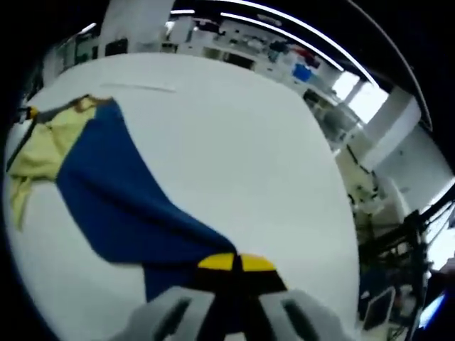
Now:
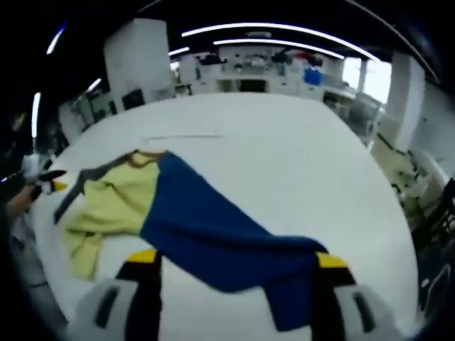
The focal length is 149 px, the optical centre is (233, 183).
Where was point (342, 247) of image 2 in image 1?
[263, 247]
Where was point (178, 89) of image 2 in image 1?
[166, 47]
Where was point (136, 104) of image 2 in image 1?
[117, 52]
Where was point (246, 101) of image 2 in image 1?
[218, 69]
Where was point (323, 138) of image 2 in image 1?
[283, 121]
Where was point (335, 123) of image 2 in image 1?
[304, 114]
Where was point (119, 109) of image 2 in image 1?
[99, 55]
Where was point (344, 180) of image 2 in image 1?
[291, 169]
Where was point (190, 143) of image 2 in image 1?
[138, 93]
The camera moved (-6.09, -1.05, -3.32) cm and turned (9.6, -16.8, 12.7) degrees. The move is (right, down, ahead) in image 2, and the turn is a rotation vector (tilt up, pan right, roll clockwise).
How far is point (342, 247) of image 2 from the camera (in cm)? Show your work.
Match in image 1: (263, 247)
Lens distortion: too large to triangulate
Estimated depth ≈ 15.2 cm
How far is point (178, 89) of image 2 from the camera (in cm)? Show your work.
Match in image 1: (166, 47)
Lens distortion: too large to triangulate
Estimated depth ≈ 244.5 cm
